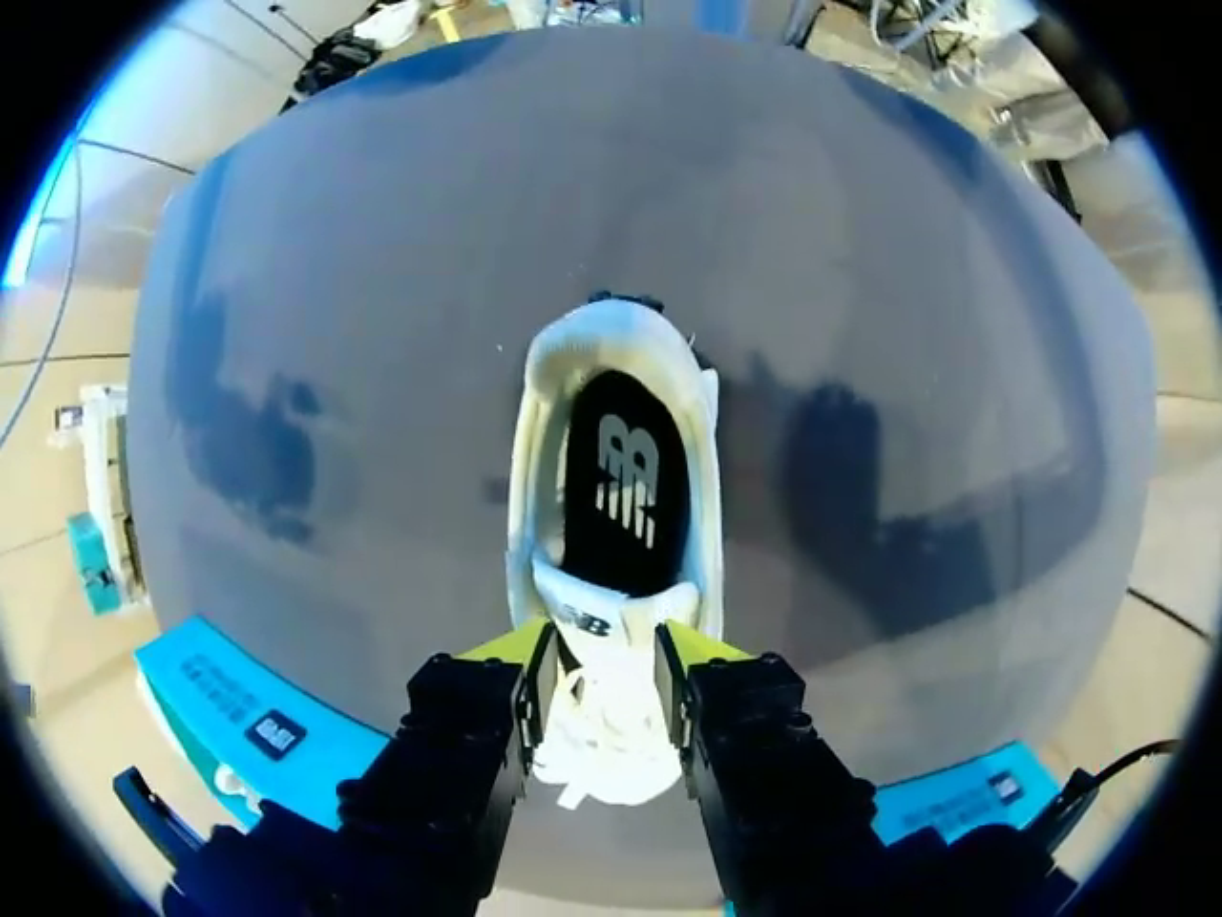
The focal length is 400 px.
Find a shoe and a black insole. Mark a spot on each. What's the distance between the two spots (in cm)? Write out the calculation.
Shoe: at (613, 554), depth ~ 19.1 cm
Black insole: at (625, 463), depth ~ 17.9 cm
Difference in the image plane ~ 4.4 cm
Depth difference = 19.1 - 17.9 = 1.2 cm
Distance = sqrt(difference in the image plane**2 + depth difference**2) = sqrt(4.4**2 + 1.2**2) = 4.6 cm
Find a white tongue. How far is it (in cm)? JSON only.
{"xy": [600, 619], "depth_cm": 12.9}
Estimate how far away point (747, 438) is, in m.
0.212
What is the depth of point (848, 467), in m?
0.207
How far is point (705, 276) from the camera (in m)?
0.202
